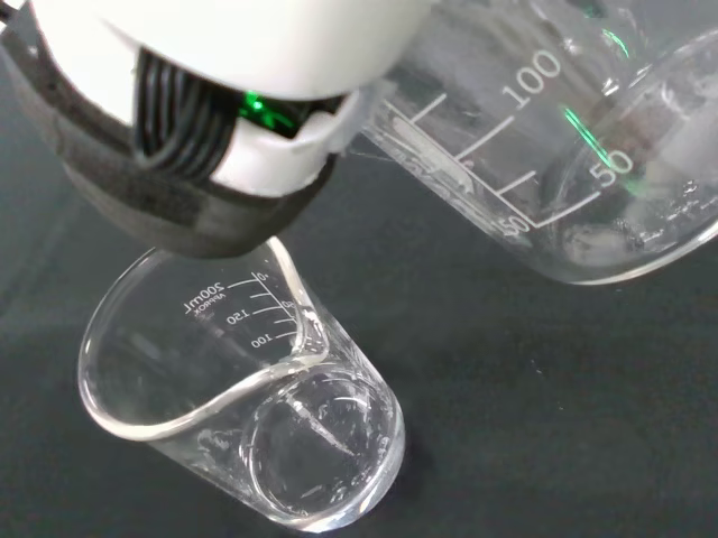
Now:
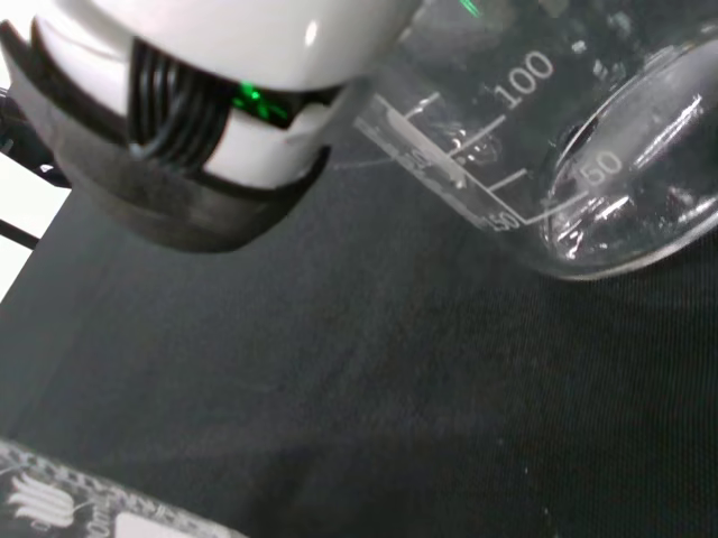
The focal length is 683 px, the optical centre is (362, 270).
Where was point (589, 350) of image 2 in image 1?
[554, 296]
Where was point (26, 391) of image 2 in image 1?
[8, 257]
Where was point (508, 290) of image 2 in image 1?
[508, 261]
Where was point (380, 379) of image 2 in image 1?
[425, 295]
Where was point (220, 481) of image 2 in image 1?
hidden
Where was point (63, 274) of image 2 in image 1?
[12, 155]
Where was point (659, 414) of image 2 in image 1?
[586, 327]
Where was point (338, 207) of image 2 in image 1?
[370, 182]
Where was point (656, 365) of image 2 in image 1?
[586, 307]
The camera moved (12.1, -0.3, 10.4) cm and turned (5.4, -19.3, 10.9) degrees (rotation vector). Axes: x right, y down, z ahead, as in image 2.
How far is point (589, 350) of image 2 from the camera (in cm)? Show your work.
In image 1: (554, 296)
Lens distortion: small
Without the rotation = (554, 296) rotated by (-5.4, 19.3, -10.9) degrees = (850, 303)
Parallax in x = 850 - 589 = 261 px
Pixels from centre = 850 - 362 = 488 px
Depth = (focal length · move right - pixels from centre · move ahead) / parallax = (683 · 12.1 - 488 · 10.4) / 261 = (8264.3 - 5075.2) / 261 = 3189.1 / 261 = 12.2 cm
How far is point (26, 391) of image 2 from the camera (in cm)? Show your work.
In image 1: (8, 257)
Lens distortion: small
Without the rotation = (8, 257) rotated by (-5.4, 19.3, -10.9) degrees = (272, 360)
Parallax in x = 272 - 26 = 246 px
Pixels from centre = 272 - 362 = -90 px
Depth = (focal length · move right - pixels from centre · move ahead) / parallax = (683 · 12.1 - (-90) · 10.4) / 246 = (8264.3 - (-936)) / 246 = 9200.3 / 246 = 37.4 cm
